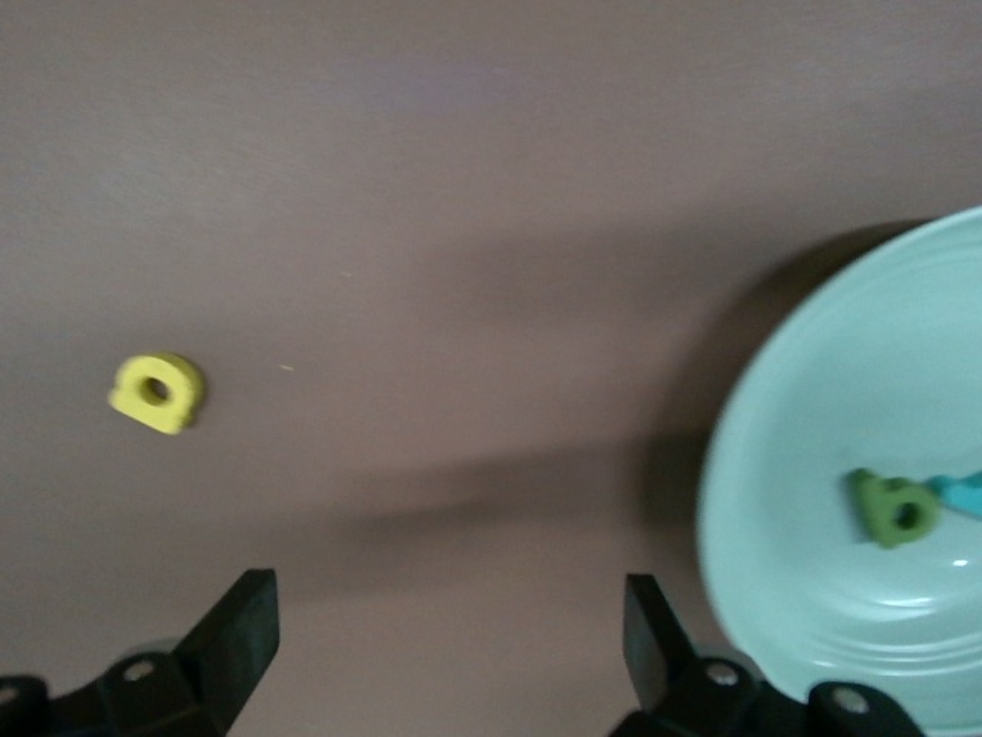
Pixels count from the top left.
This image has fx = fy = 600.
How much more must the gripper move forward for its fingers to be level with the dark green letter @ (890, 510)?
2.1 in
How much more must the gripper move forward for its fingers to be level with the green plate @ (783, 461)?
2.1 in
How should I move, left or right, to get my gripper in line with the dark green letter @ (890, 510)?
right
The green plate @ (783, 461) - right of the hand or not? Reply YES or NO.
YES
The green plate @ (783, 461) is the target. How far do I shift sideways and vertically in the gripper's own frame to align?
4.6 in to the right / 0.8 in up
